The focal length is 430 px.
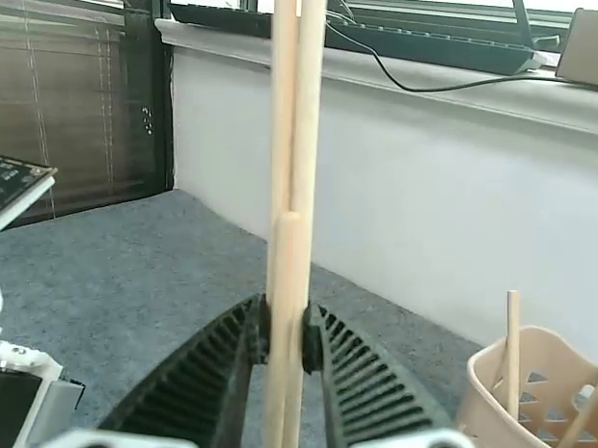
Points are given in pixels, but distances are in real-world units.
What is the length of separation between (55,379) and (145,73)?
0.529 metres

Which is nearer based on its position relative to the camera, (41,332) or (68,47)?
(41,332)

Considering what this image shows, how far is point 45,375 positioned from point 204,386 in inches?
7.03

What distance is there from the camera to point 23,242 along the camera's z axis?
562 millimetres

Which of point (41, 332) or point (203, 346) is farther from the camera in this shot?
point (41, 332)

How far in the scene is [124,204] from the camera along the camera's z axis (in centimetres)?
69.4

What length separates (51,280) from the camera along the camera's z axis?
49.1cm

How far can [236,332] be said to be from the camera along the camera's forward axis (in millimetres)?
110

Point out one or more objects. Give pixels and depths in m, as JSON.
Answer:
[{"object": "white wall", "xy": [456, 177], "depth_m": 0.423}, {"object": "sticks", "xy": [295, 139], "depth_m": 0.107}]

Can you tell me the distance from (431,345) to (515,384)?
222 mm

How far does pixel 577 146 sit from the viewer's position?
34.8cm

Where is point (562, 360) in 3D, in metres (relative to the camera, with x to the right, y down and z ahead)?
(0.140, 0.073, 0.227)

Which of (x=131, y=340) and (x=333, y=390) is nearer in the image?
(x=333, y=390)

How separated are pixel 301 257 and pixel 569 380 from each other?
0.638 ft

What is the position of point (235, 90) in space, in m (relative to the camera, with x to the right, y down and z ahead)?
(-0.083, -0.178, 0.580)

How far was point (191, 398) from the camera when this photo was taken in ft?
0.285

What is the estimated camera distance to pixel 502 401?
0.246 m

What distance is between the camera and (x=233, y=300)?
490 mm
